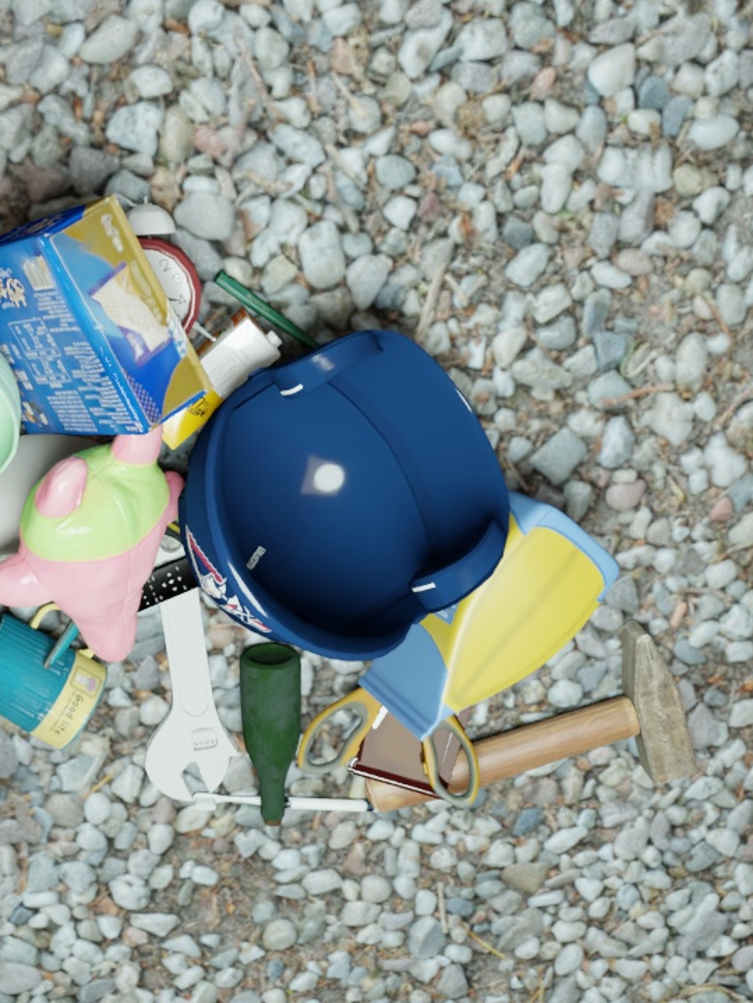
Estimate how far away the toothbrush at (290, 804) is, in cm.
121.1
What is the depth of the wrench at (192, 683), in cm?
115.5
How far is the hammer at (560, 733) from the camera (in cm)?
118.7
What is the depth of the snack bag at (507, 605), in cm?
105.3
